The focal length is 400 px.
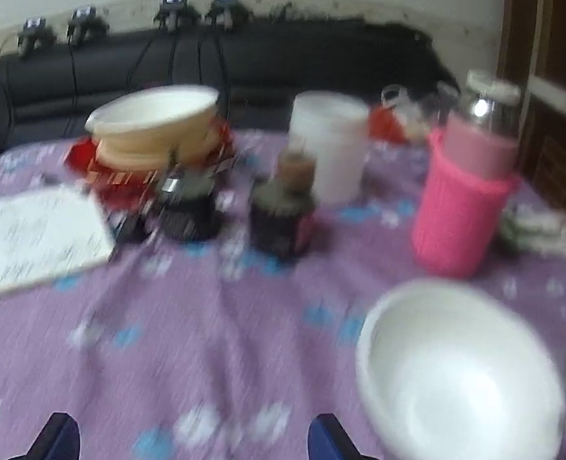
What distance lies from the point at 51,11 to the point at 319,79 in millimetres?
1056

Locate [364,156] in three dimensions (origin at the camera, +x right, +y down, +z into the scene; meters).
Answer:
(0.089, -0.081, 0.419)

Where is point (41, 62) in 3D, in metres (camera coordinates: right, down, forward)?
(-0.806, -0.657, 1.156)

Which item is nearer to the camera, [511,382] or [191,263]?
[511,382]

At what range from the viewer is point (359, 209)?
16.95 inches

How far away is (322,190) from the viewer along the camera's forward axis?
41.9 centimetres

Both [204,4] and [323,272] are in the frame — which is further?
[204,4]

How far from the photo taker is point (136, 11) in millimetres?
1295

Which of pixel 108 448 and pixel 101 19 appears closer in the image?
pixel 108 448

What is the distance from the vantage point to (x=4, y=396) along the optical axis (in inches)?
7.99

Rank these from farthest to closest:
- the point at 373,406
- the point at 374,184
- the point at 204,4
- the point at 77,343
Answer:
the point at 204,4 → the point at 374,184 → the point at 77,343 → the point at 373,406

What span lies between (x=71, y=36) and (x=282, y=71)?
2.509ft

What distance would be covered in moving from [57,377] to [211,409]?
110 millimetres

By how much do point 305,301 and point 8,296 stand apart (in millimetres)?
254

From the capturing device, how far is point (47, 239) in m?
0.347

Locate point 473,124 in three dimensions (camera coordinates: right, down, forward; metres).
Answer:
(0.152, -0.088, 0.283)

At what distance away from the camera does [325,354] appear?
0.868 feet

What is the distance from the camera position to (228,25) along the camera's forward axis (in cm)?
124.7

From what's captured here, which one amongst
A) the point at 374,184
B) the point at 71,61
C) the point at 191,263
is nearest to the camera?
the point at 191,263

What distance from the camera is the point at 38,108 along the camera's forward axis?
118.7 centimetres

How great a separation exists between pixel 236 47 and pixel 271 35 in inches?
5.05

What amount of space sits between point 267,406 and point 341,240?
7.63 inches

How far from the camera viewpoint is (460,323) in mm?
261
